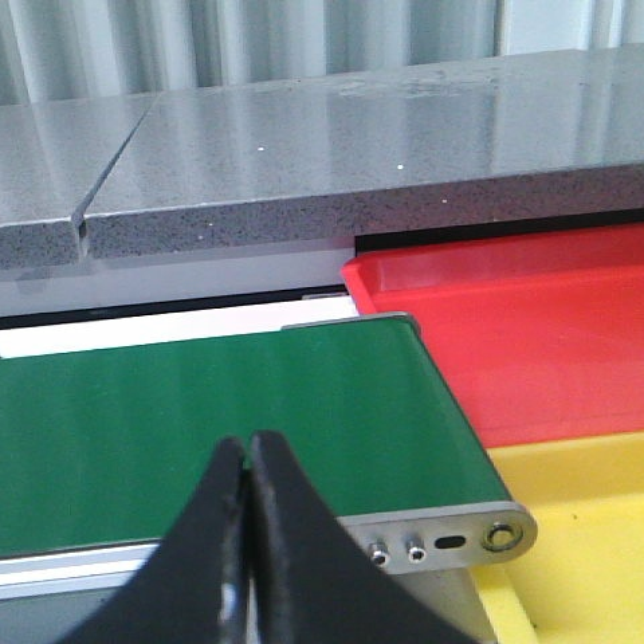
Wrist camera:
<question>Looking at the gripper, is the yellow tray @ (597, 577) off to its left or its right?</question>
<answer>right</answer>
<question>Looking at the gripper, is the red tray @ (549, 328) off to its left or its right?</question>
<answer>right</answer>
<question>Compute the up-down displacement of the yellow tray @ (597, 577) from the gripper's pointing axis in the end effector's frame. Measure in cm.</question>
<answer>14.6 down</answer>
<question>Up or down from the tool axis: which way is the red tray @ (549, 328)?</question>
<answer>down</answer>
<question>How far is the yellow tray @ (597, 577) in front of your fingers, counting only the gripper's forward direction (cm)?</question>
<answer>13.9</answer>
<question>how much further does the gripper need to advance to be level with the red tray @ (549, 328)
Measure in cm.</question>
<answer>35.5</answer>
